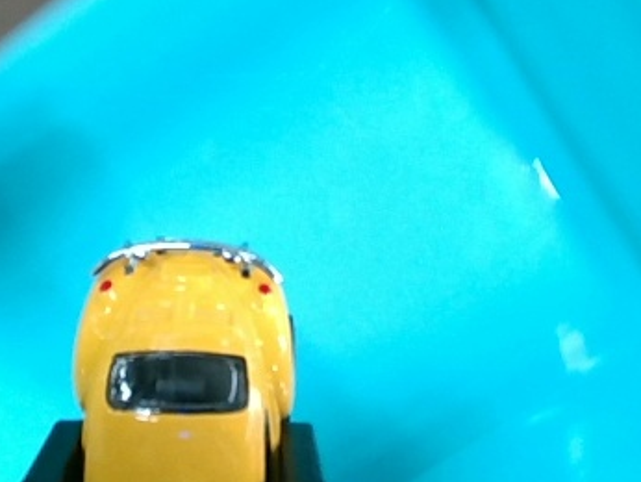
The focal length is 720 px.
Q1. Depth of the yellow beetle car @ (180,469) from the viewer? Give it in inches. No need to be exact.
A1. 5in

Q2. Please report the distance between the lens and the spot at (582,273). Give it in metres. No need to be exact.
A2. 0.31m

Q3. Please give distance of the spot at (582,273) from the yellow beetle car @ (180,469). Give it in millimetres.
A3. 227mm

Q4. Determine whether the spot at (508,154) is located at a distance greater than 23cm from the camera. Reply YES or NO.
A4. YES

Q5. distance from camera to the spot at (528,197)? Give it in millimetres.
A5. 307mm

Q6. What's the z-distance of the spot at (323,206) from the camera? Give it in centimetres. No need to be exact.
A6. 30cm

